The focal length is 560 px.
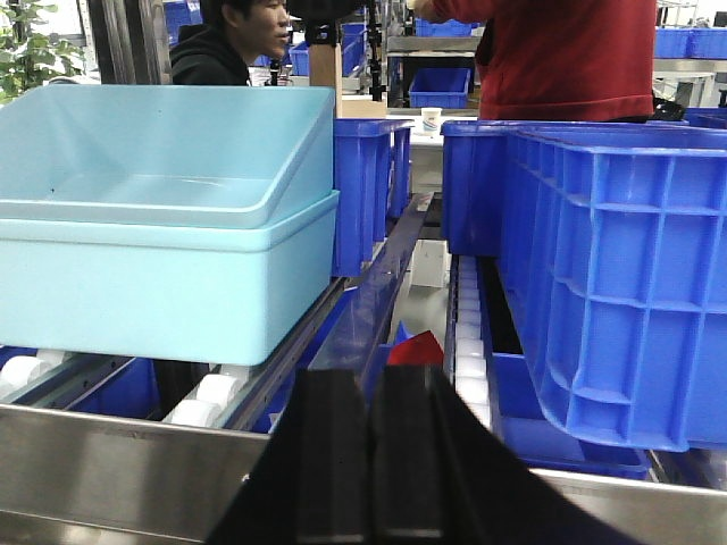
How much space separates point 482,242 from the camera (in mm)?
753

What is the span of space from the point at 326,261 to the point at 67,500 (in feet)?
1.030

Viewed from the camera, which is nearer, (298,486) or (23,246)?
(298,486)

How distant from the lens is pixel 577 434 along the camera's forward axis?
1.038 feet

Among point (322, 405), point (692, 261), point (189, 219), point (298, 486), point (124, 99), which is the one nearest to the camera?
point (298, 486)

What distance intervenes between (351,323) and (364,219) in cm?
17.7

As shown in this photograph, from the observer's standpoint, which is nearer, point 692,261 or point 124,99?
point 692,261

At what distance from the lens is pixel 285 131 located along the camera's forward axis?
58.0 centimetres

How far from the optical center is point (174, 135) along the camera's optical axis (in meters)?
0.596

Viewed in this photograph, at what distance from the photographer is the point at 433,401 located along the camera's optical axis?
10.1 cm

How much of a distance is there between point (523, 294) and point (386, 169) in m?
0.282

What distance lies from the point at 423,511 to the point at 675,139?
66.6 cm

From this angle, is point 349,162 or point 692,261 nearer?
point 692,261

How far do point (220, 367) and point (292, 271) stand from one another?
0.091 m

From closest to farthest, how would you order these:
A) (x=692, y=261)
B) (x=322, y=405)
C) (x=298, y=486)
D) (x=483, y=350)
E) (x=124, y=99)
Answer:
(x=298, y=486), (x=322, y=405), (x=692, y=261), (x=483, y=350), (x=124, y=99)

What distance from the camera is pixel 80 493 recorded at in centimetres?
30.2

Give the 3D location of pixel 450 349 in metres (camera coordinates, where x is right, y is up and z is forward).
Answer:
(0.074, -0.080, 0.472)

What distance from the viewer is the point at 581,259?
0.313 m

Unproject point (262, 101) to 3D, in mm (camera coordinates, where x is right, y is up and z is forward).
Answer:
(-102, 155, 574)

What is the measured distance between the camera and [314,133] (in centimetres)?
48.0

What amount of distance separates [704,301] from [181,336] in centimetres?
32.3

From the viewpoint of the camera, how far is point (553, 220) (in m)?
0.362

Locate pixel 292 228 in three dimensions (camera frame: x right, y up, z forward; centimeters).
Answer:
(-5.3, 1.9, 42.5)
